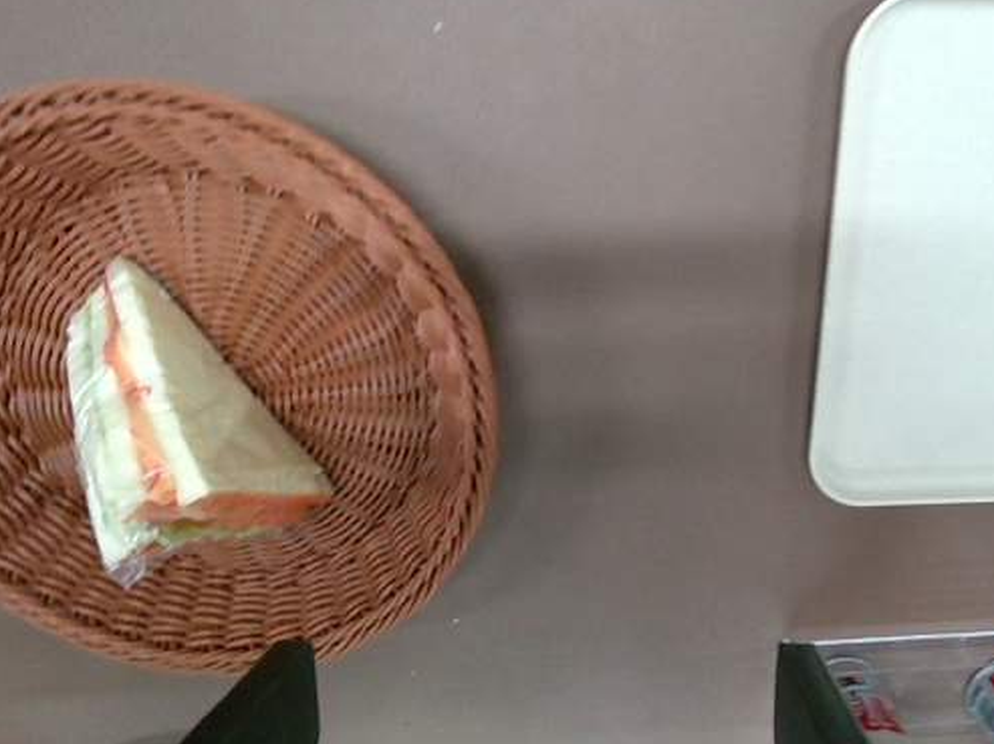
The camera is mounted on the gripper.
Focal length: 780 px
Q: What's the lateral misalignment of the reddish-brown wicker basket located at column 432, row 343 relative to the jaws?
Options: right 74 mm | left 74 mm
A: left 74 mm
Q: How far ahead along the tool axis is the reddish-brown wicker basket located at column 432, row 343 from the TCP?
Options: 464 mm | 231 mm
A: 231 mm
Q: Could you tell me how far to the left or right the sandwich located at column 180, row 434 is from the fingers?
Options: left 163 mm | right 163 mm
A: left 163 mm
Q: How far away does the sandwich located at column 180, row 434 sit from the point where this was shot?
Options: 658 mm | 319 mm
A: 319 mm
